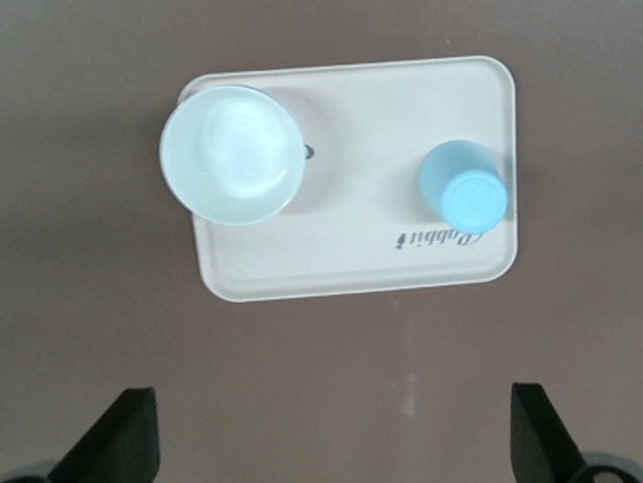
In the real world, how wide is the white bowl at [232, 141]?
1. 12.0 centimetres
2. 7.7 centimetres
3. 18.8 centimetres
1. 12.0 centimetres
